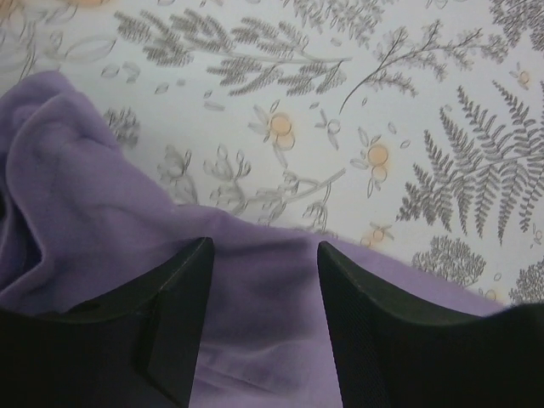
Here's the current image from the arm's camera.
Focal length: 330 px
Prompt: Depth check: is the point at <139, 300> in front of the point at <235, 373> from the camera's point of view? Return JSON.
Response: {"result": true}

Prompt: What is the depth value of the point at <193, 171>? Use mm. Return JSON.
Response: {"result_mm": 152}

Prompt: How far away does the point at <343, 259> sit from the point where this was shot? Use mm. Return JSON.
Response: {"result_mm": 116}

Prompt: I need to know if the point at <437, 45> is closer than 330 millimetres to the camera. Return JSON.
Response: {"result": true}

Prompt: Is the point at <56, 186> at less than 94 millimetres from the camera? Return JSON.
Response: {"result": false}

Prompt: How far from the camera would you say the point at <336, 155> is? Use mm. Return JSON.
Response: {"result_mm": 174}

